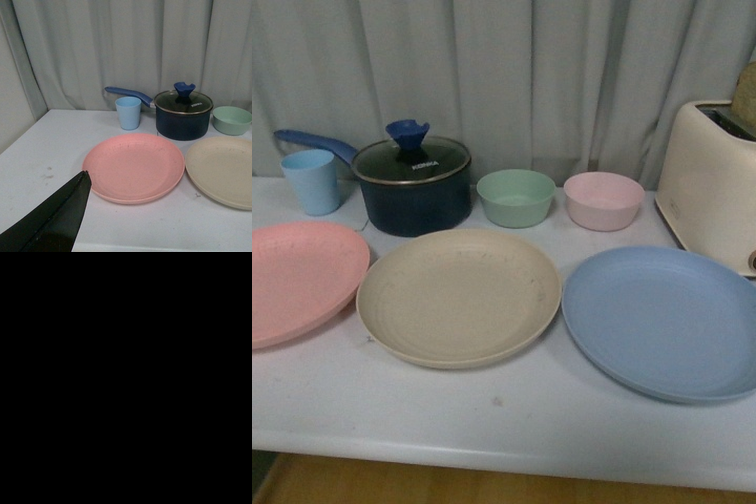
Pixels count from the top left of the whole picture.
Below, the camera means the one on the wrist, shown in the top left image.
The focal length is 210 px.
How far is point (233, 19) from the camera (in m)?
0.539
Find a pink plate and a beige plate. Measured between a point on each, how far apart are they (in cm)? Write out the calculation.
Pink plate: pixel (133, 166), depth ~ 48.9 cm
Beige plate: pixel (238, 170), depth ~ 47.4 cm
Gap in the image plane ~ 24.0 cm
Depth gap = 48.9 - 47.4 = 1.5 cm
Straight-line distance = sqrt(gap in the image plane**2 + depth gap**2) = sqrt(24.0**2 + 1.5**2) = 24.0 cm
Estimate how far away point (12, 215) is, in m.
0.381
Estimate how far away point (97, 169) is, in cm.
47.1
